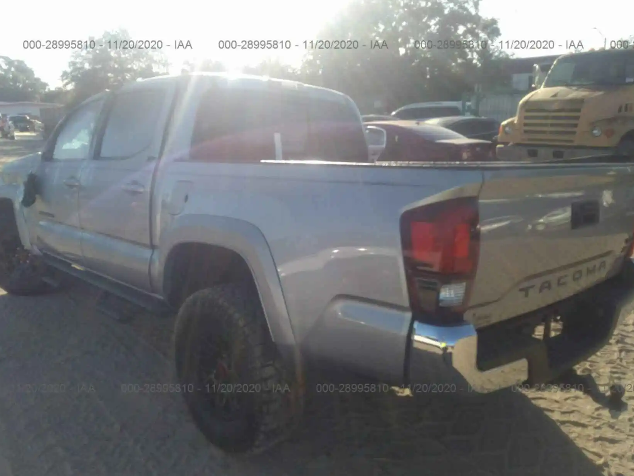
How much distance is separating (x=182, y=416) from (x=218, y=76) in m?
2.00

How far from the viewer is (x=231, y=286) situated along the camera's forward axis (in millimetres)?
2899

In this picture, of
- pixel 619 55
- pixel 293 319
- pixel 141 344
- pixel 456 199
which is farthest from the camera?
pixel 619 55

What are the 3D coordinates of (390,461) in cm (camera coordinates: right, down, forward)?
(36, 110, 292)

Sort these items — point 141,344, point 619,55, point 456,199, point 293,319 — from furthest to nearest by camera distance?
point 619,55 > point 141,344 > point 293,319 > point 456,199

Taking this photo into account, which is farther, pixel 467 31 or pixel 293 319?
pixel 467 31

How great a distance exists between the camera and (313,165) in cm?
252

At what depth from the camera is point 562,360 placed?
2.63 metres

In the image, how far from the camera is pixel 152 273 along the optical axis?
3.45 meters

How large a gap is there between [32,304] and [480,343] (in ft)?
14.3

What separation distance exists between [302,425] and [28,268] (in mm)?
3326

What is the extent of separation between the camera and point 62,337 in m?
4.49

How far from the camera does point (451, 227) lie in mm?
2105

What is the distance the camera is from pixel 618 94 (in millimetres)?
9930

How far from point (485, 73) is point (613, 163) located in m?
35.1

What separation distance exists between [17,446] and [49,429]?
190mm

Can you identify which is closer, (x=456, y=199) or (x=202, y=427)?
(x=456, y=199)

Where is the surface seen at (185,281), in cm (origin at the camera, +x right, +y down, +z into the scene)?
(-75, 24, 335)

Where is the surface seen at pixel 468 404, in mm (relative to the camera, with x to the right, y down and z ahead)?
(883, 968, 3447)

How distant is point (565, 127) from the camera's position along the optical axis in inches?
393

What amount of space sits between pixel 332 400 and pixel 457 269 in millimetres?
1728

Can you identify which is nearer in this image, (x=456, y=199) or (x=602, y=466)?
(x=456, y=199)

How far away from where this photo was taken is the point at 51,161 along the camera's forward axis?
4.76 m
